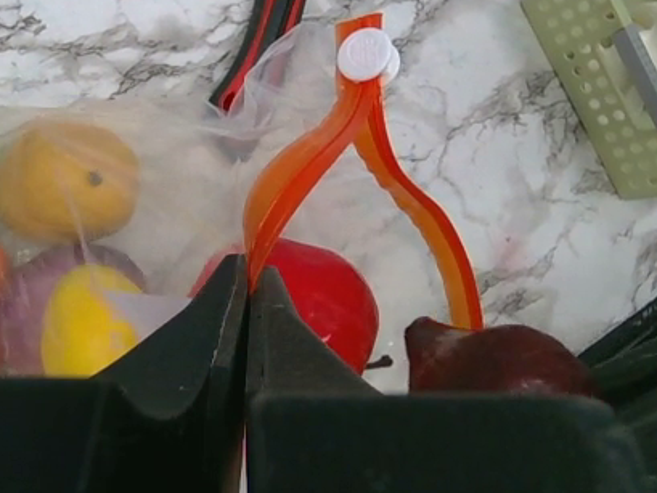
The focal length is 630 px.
Input: Range to the surface at x=452, y=45 (cm)? Number only.
Output: 48.3
Input: How far from the surface at x=224, y=154 is the surface at x=503, y=317 (cm)? Number only.
Output: 24.0
Input: Could you tell me how far apart the surface at x=563, y=190 and the surface at x=142, y=57 really are (cm)? Number only.
Output: 34.5
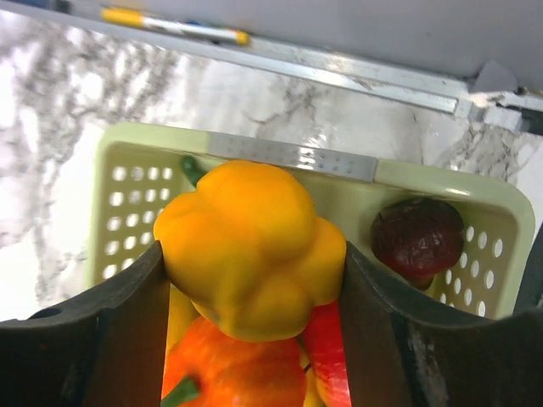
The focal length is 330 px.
Input: Range to the surface at x=355, y=374 (cm)? Number only.
Output: 10.9
Input: How far from the surface at x=363, y=264 is the surface at x=432, y=313 (cm)? Number only.
Output: 4.2
Input: Could you tell me how far apart the surface at x=105, y=395 and the surface at x=234, y=24 really are (cm)? Number only.
Output: 27.3
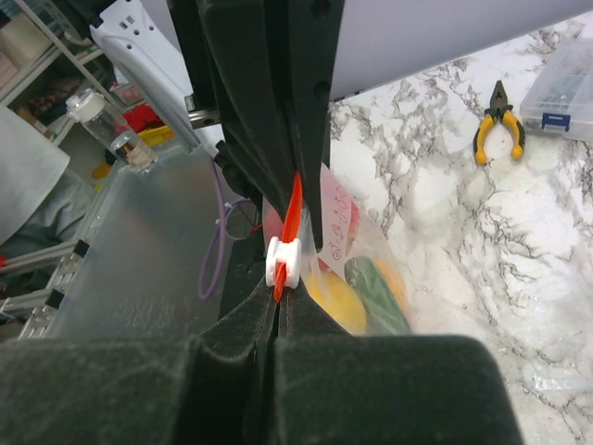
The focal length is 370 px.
Input: Range to the surface at x=230, y=81 (cm)? Number only.
Output: 13.7
Input: How far from the surface at x=495, y=87 is the surface at x=230, y=81 (cm)? Number only.
Output: 50.7
Input: Could you tell me how far apart the surface at x=325, y=332 and the surface at x=156, y=282 really are (cm)? Number only.
Output: 57.2
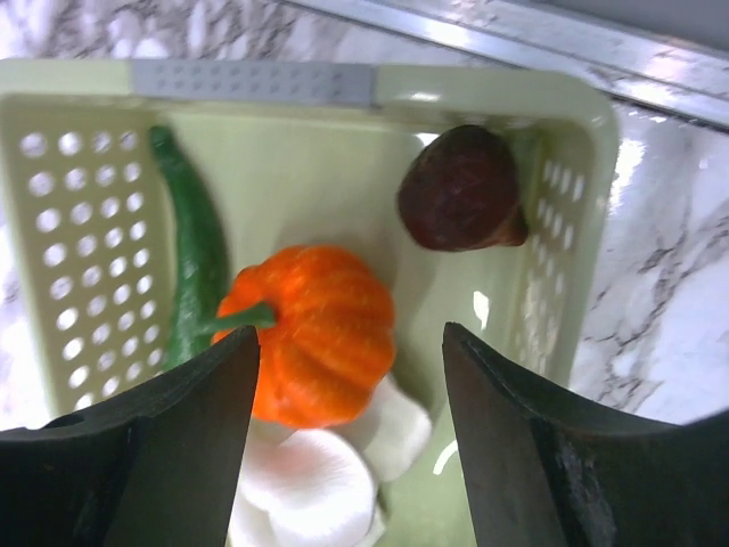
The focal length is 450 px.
Input: Range to the surface at x=508, y=508 (cm)? Number only.
Output: 8.1
Input: How far from the surface at x=66, y=372 is the surface at x=325, y=58 (cm)? Number only.
Output: 18.1
Input: Could you tell me how far apart the surface at x=508, y=508 and the surface at x=633, y=50 really are (cm)? Number only.
Output: 22.4
